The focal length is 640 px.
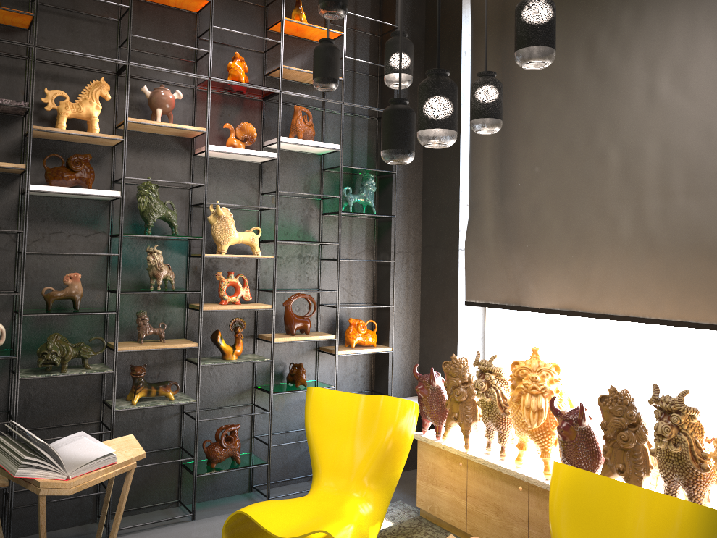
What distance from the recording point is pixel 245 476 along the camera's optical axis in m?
4.50

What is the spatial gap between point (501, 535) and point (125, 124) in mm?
3119

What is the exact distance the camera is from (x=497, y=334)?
16.2 ft

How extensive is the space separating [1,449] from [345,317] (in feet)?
8.04

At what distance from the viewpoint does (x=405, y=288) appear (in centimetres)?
500

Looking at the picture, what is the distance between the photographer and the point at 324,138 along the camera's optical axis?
476 cm

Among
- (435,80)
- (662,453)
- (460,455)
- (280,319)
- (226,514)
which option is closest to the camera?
(435,80)

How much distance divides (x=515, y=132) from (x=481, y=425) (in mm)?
1945

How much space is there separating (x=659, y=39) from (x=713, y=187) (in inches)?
34.7

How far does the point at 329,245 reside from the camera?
4.82 meters

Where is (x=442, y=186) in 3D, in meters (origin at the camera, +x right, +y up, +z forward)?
(0.65, 0.63, 4.87)

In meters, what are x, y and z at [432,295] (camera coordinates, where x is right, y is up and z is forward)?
(0.57, -0.20, 4.96)

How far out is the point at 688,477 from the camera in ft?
8.81

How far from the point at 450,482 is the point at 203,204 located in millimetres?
2251

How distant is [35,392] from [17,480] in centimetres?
81

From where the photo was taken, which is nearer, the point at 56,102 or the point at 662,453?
the point at 662,453

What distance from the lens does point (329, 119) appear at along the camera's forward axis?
4793 mm

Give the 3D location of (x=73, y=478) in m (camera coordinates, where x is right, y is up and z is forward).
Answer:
(-1.35, -0.99, 3.11)

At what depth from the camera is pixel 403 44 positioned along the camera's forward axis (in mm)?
2610

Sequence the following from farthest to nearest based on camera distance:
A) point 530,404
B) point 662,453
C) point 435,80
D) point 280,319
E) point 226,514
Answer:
point 280,319
point 226,514
point 530,404
point 662,453
point 435,80

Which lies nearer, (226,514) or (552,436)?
(552,436)

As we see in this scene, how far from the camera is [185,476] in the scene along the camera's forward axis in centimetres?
427

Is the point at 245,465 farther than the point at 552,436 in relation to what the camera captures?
Yes
